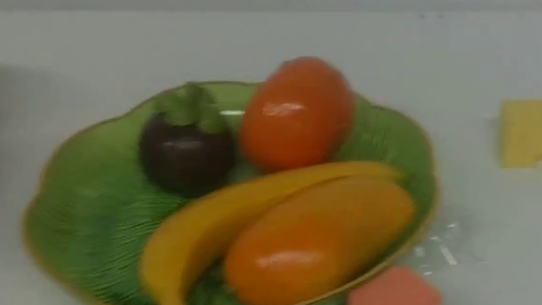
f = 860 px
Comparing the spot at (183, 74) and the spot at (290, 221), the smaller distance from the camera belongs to the spot at (290, 221).
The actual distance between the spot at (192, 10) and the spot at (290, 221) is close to 17 inches.
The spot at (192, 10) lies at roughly 34 inches from the camera.
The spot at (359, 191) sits 20 inches from the camera.
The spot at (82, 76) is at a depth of 30 inches.
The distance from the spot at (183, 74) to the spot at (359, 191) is 12 inches.
